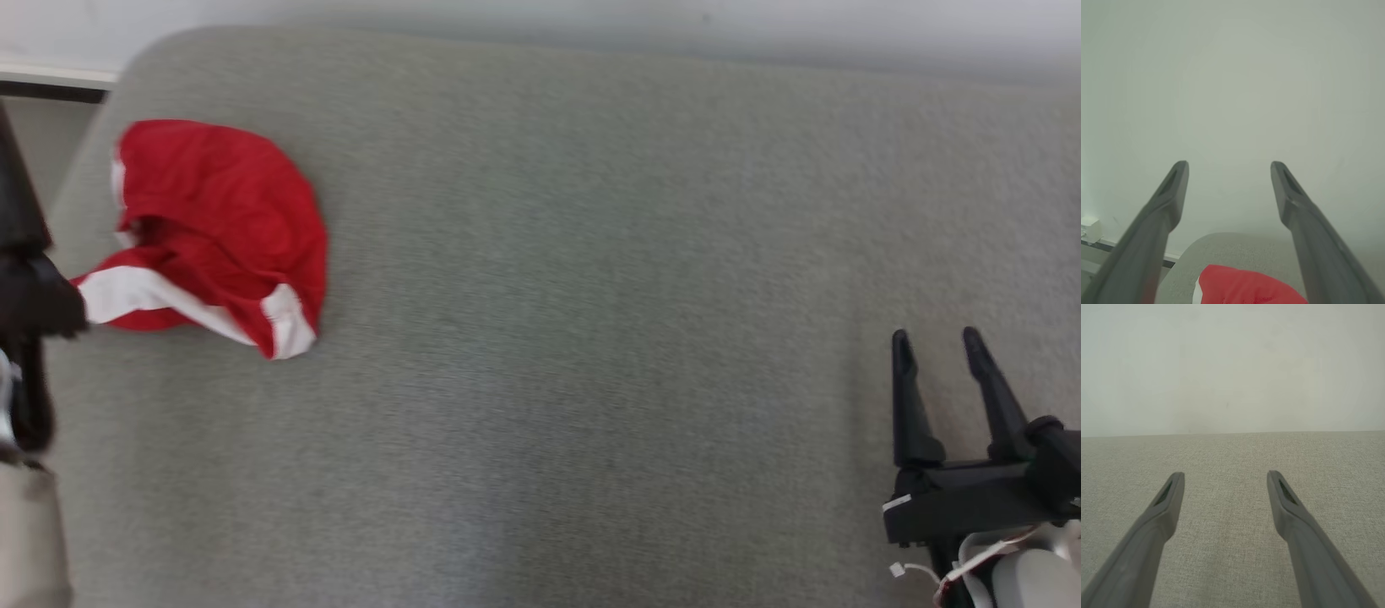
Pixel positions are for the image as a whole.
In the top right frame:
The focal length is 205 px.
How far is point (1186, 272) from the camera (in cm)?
37.1
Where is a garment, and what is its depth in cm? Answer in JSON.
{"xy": [1248, 288], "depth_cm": 27.0}
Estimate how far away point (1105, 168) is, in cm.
74.1
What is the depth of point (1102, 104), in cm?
67.4
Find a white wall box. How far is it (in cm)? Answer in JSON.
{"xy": [1088, 230], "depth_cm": 81.1}
